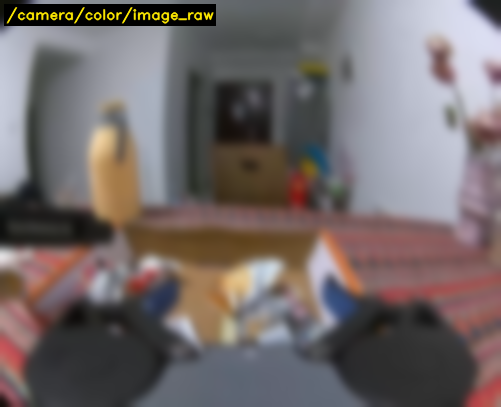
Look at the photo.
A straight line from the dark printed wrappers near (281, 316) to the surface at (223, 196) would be 39.2 inches long.
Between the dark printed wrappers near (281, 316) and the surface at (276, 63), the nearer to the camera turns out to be the dark printed wrappers near (281, 316).
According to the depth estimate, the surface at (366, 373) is 1.7 inches from the camera.
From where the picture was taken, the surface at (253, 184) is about 44.8 inches away.
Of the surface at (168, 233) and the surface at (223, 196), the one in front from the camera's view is the surface at (168, 233).
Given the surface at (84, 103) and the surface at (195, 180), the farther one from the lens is the surface at (195, 180).
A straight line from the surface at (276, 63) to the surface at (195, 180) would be 111.3 inches long.
